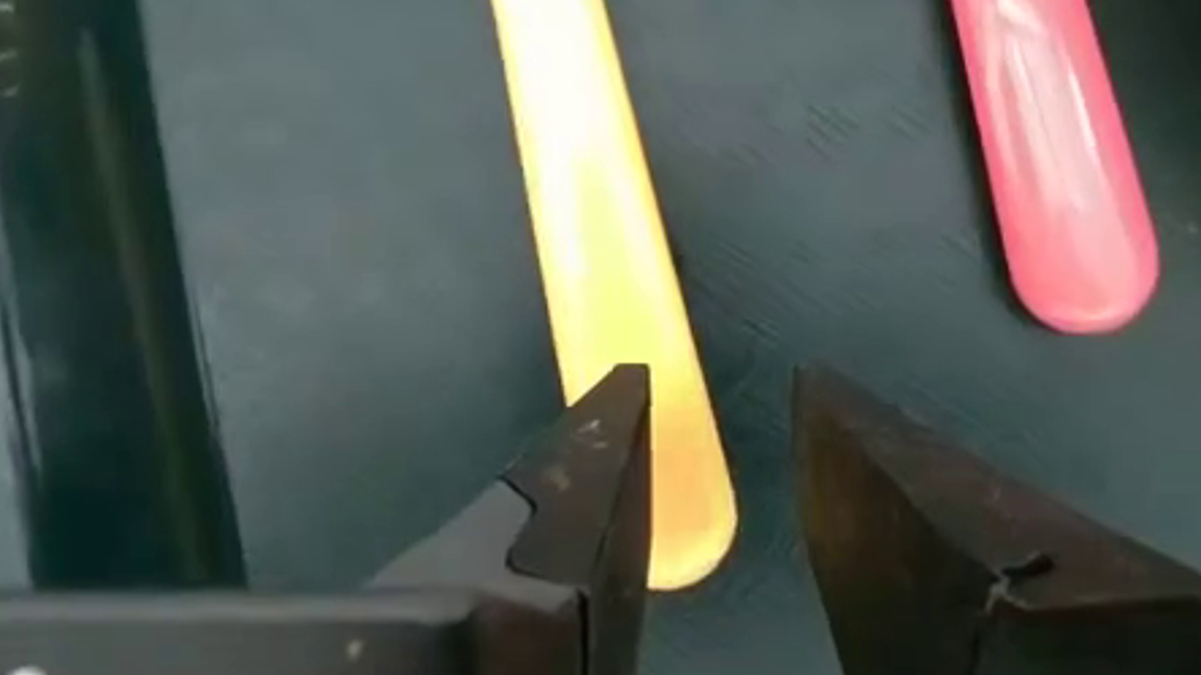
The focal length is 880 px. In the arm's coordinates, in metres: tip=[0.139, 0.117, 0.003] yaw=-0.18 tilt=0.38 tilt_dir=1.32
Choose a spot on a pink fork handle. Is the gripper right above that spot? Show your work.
Pink fork handle: at (1064, 185)
Spot straight below the gripper: (714, 396)
Gap right in the image ≈ 0.049 m
Gap up in the image ≈ 0.028 m
Image right, in the arm's axes = (cos(yaw), sin(yaw)) = (cos(-0.18), sin(-0.18)) = (0.984, -0.179)
Image up, in the arm's axes = (-sin(yaw), cos(yaw)) = (0.179, 0.984)
Move = gap right · image right + gap up · image up = 0.049 · (0.984, -0.179) + 0.028 · (0.179, 0.984) = (0.053, 0.019) m
Target = tip + move = (0.139, 0.117) + (0.053, 0.019) = (0.192, 0.136) m
Length of the move = √(0.053² + 0.019²) = 0.056 m
Lined up (within 0.02 m)? 0.056 ≥ 0.02, so no
